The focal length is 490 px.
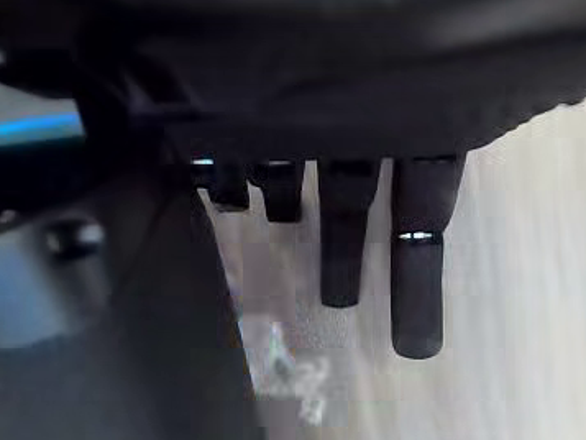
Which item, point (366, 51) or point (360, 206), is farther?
point (360, 206)

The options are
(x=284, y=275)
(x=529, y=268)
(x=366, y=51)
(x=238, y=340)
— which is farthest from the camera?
(x=284, y=275)

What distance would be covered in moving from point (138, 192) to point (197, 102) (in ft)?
0.044

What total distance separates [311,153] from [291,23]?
30mm

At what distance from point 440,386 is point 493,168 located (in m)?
0.069

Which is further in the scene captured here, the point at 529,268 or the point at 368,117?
the point at 529,268

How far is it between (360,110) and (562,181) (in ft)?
0.242

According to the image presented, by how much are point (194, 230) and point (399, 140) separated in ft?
0.106

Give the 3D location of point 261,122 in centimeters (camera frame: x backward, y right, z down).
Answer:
(-6.6, -0.4, -1.2)

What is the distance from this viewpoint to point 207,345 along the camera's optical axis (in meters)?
0.062

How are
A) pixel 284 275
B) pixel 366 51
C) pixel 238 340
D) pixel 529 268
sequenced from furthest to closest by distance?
1. pixel 284 275
2. pixel 529 268
3. pixel 238 340
4. pixel 366 51

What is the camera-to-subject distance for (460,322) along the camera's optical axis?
14.0 centimetres

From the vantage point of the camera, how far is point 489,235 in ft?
0.429

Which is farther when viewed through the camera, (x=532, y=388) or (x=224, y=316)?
(x=532, y=388)

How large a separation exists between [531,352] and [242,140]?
3.86 inches

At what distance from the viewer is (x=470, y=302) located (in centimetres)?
13.7

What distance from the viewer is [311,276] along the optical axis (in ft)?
0.647

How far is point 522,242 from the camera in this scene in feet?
0.404

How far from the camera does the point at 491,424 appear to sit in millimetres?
135

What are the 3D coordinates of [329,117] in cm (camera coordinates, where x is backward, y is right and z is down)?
(-6.5, 0.5, -1.3)

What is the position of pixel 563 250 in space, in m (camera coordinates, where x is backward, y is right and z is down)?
(-0.115, 0.064, 0.007)

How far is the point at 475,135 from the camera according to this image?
73mm

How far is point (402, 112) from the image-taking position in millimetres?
65
